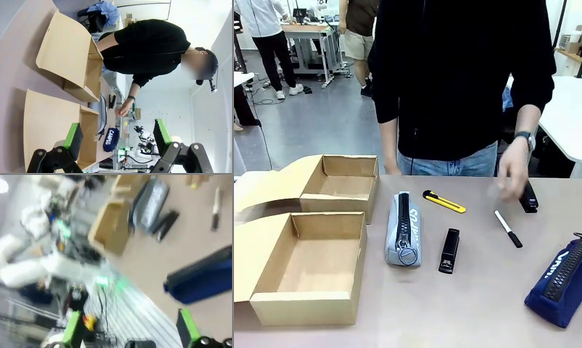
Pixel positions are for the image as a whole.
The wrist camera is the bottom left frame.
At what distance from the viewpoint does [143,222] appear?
60.9cm

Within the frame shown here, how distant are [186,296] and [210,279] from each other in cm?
7.4

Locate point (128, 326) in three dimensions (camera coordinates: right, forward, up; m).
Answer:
(0.059, 0.761, -0.306)

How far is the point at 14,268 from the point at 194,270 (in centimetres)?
86.7

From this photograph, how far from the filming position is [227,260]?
259mm

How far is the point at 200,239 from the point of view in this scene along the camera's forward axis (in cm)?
42.2

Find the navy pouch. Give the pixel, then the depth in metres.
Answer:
(211, 276), 0.313 metres

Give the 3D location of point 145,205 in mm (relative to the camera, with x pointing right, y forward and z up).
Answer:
(108, 606, 209)

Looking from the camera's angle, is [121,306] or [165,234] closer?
[165,234]

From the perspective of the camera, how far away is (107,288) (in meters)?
1.02

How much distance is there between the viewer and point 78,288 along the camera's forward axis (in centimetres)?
239.8

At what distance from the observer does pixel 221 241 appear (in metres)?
0.36

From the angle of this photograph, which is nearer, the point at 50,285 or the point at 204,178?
the point at 204,178

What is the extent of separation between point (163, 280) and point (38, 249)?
9.590ft

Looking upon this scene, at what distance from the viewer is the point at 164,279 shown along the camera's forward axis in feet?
1.62

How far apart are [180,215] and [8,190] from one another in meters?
5.04

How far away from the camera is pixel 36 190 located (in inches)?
186.78

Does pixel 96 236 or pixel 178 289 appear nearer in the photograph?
pixel 178 289
